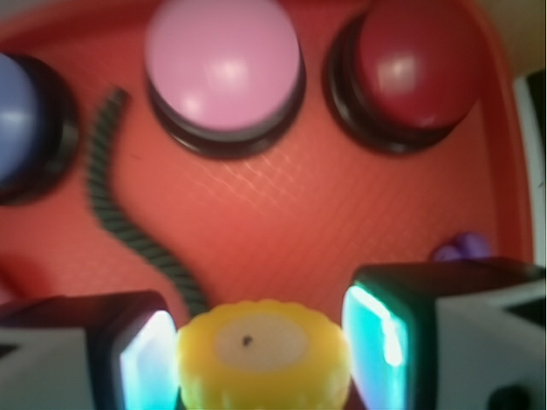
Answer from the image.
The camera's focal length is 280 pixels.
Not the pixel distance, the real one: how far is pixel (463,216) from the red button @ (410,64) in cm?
About 10.3 centimeters
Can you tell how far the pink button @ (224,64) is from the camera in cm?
About 12.0 centimeters
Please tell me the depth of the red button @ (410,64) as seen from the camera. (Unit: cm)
About 12.0 centimeters
